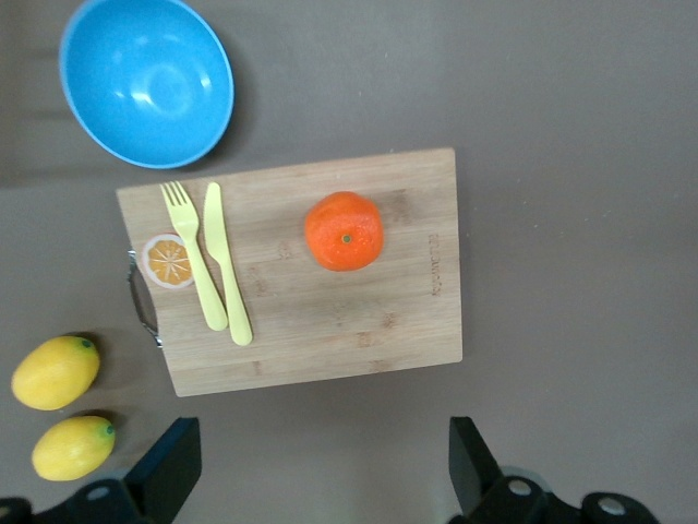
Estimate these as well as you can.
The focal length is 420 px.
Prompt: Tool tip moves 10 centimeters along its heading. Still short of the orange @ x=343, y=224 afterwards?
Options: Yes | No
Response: Yes

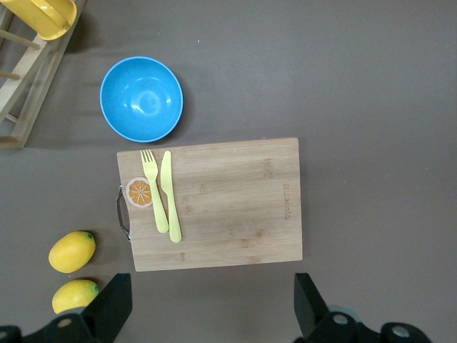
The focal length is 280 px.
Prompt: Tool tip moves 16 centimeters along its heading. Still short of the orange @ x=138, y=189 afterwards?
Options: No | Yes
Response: Yes

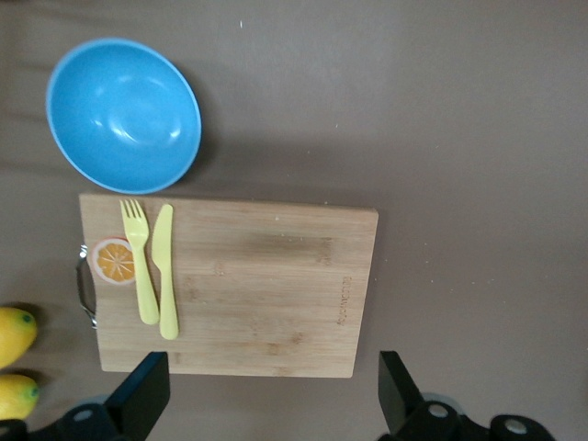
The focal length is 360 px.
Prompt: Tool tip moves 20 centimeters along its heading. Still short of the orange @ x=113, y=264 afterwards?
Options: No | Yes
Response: Yes

